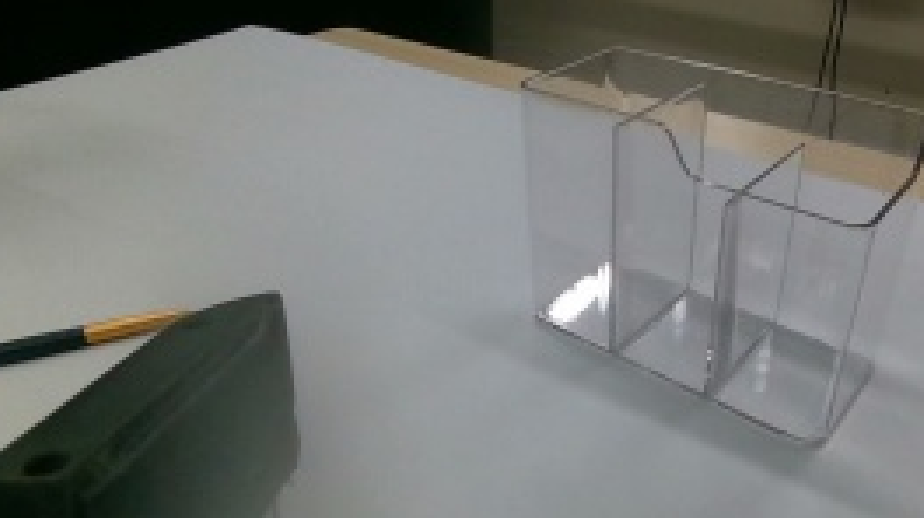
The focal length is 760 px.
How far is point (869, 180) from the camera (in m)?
0.258
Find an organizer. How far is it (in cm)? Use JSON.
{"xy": [747, 313], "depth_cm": 24.4}
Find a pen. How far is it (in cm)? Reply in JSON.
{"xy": [22, 351], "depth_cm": 29.7}
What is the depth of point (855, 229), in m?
0.210
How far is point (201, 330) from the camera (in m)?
0.077
